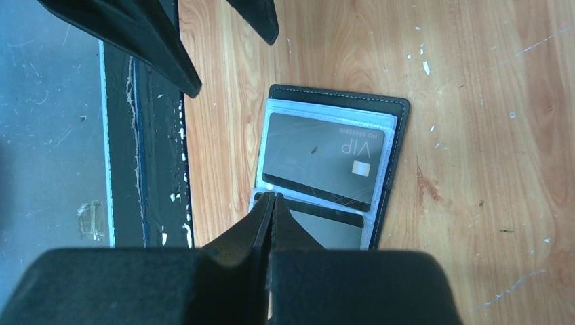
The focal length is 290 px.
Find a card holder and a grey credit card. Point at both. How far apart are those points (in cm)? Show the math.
Card holder: pixel (334, 131), depth ≈ 19.6 cm
Grey credit card: pixel (322, 158), depth ≈ 20.2 cm
Gap across the image ≈ 2.0 cm
Depth gap = 20.2 − 19.6 = 0.6 cm
Straight-line distance = √(gap across the image² + depth gap²) = √(2.0² + 0.6²) = 2.1 cm
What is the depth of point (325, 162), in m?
0.201
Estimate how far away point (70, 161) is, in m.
0.375
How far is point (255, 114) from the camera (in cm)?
24.3
